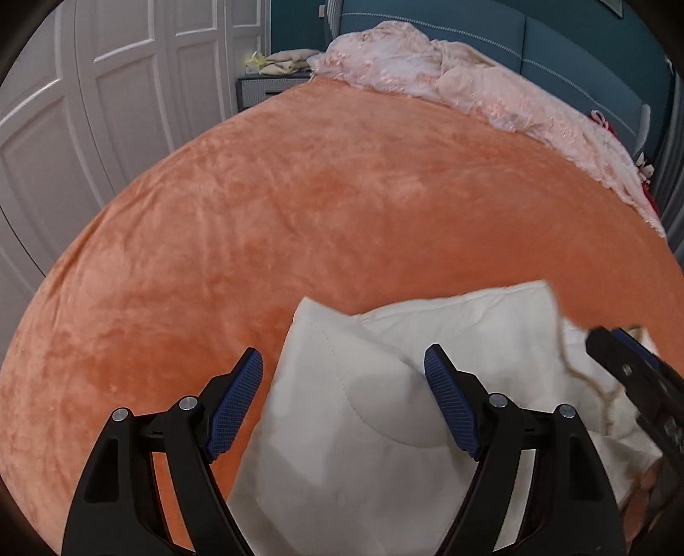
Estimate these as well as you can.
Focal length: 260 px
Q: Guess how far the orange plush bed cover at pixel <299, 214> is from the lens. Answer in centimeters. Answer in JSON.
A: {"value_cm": 24}
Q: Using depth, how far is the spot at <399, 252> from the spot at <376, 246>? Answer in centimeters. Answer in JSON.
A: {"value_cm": 2}
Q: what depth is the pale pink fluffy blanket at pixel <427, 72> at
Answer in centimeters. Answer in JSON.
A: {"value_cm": 64}
